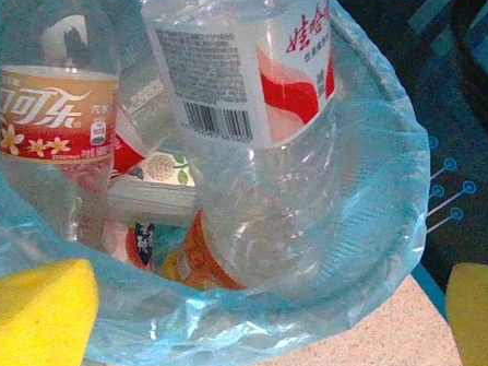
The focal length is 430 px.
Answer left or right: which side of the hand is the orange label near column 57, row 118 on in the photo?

left

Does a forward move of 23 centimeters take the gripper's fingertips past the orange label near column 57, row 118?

Yes

